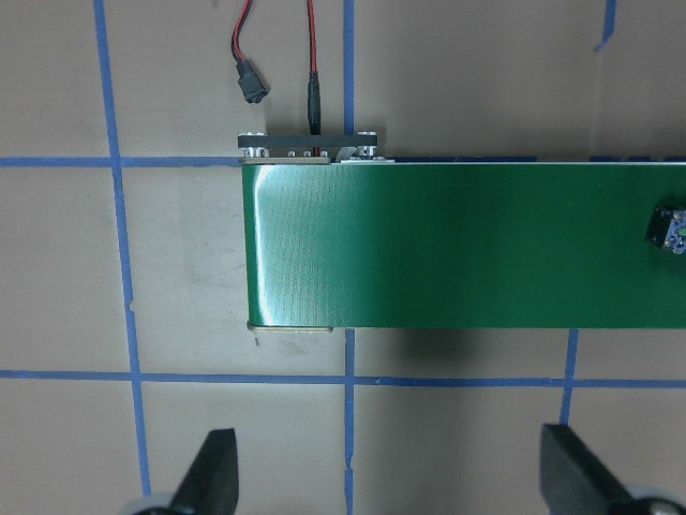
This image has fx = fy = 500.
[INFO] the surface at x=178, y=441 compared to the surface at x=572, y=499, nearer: surface at x=572, y=499
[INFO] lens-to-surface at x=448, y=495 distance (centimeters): 58.3
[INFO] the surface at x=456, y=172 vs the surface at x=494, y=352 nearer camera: surface at x=456, y=172
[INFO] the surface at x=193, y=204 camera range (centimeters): 51.5
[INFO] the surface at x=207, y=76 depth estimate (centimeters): 48.6
